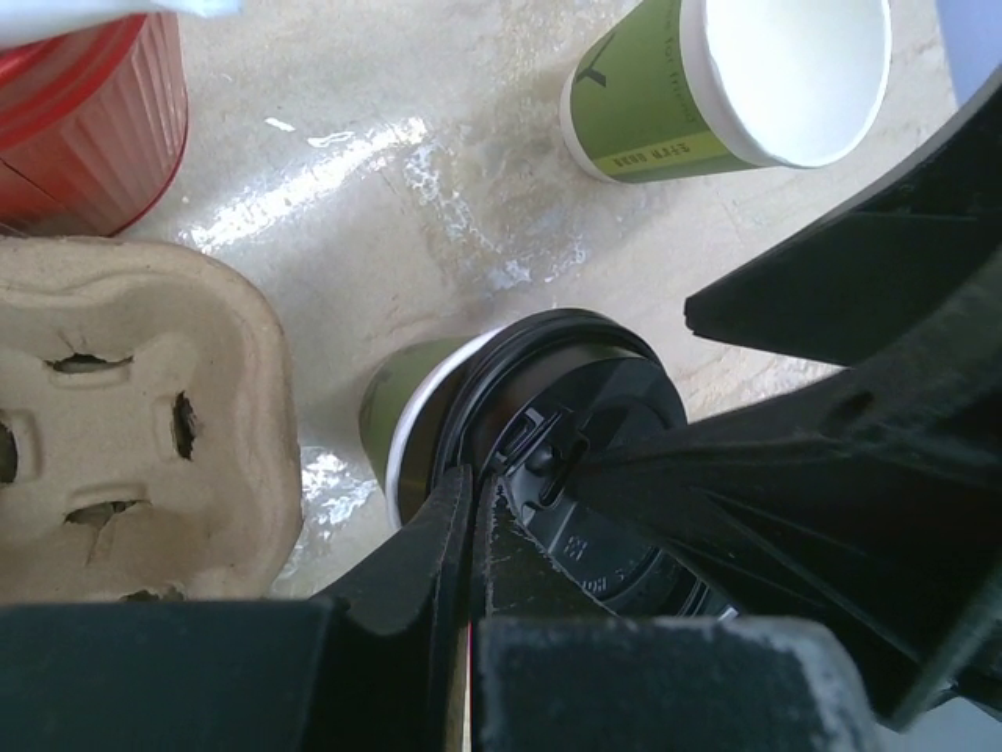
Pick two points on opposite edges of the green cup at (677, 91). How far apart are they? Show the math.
Physical size ≈ 12.5 cm
Edge pixels: (564, 91), (883, 91)
Size in the image = 883 - 564 = 319 px
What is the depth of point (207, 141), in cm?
22.2
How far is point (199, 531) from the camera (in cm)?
18.4
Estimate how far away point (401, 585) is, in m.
0.079
